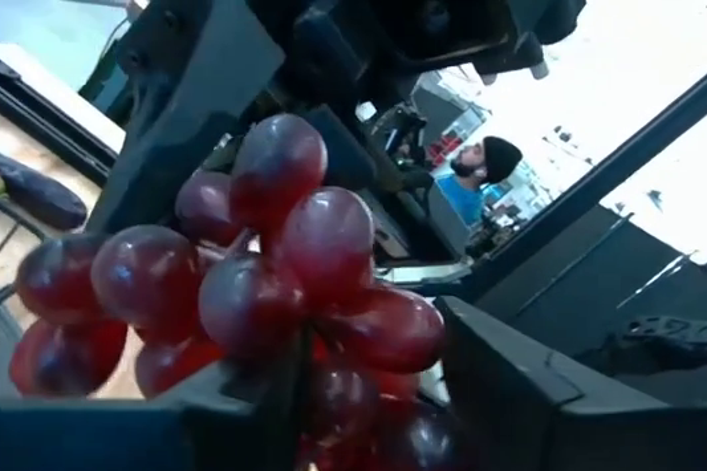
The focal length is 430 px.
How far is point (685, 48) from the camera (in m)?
2.787
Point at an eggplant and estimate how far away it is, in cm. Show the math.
Location: (53, 204)
Edges: (8, 194), (23, 165)
Size in the image = sqrt((23 - 8)**2 + (194 - 165)**2) = 33 px
Physical size ~ 3.6 cm
Depth = focal length * physical size / size in the image = 430 * 3.6 / 33 = 46.9 cm
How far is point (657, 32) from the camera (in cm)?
282.2
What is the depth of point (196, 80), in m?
0.115
